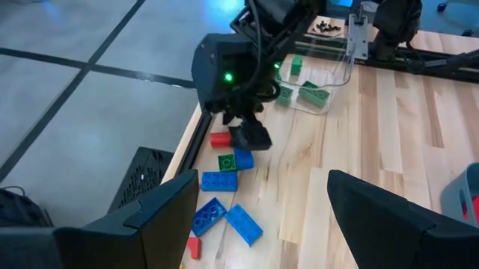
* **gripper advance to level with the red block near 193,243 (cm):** 20.0
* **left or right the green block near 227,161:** left
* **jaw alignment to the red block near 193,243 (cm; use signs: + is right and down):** (-8.6, +23.1)
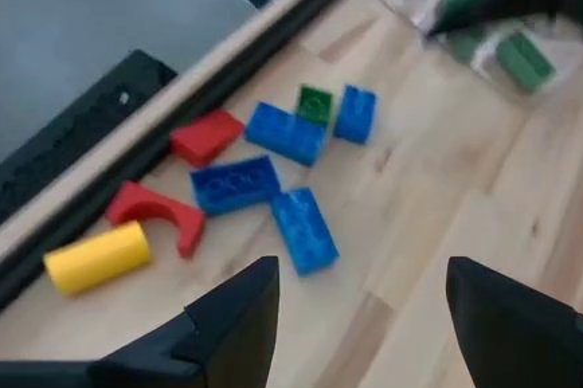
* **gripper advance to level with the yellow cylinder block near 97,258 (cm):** 15.7
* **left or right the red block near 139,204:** left
